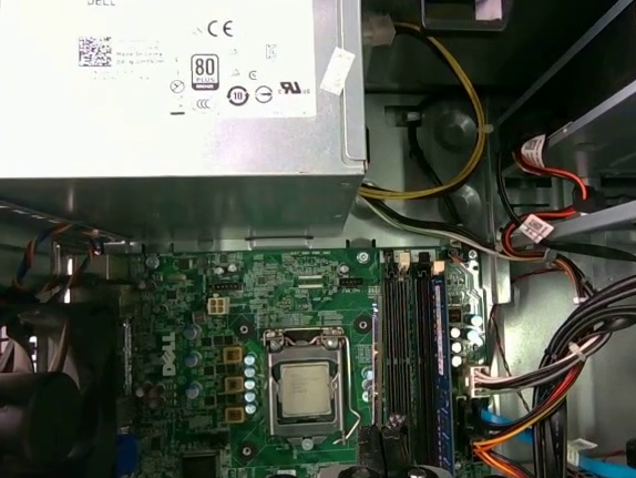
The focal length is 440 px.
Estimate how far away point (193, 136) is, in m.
0.139
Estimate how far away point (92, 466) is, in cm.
20.2
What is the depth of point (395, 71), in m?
0.269
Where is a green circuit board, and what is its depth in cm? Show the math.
Location: (203, 311)
Opposite edges: (132, 390), (371, 390)
Size in pixels = 371 - 132 = 239 px
True size ≈ 14.8 cm
Distance = focal length · true size / size in pixels = 440 · 14.8 / 239 = 27.2 cm
